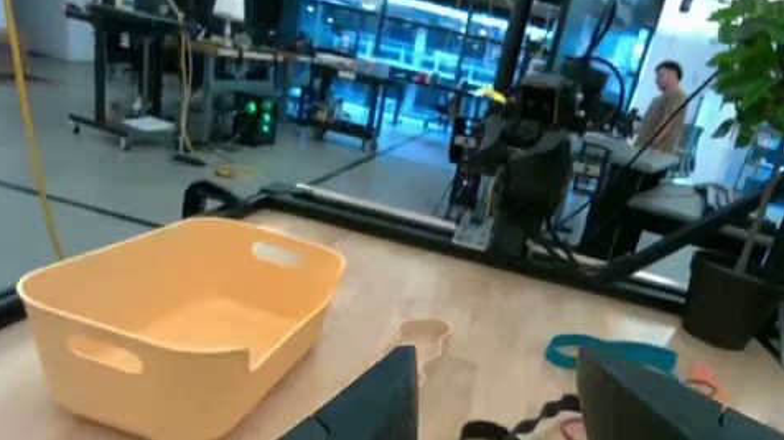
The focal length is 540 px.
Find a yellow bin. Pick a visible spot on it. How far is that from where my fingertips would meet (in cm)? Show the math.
Where the fingertips would meet: at (495, 361), depth ≈ 11.0 cm
Yellow bin: at (175, 317), depth ≈ 43.8 cm
Forward = object depth − fingertip depth = 43.8 − 11.0 = 32.8 cm
Right of the fingertips ≈ -23.3 cm
Down from the fingertips ≈ 2.2 cm
Distance = √(forward² + right² + down²) = √(32.8² + (-23.3)² + 2.2²) = 40.3 cm
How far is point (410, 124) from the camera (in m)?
4.715
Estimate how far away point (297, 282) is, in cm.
46.4
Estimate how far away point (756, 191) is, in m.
0.676
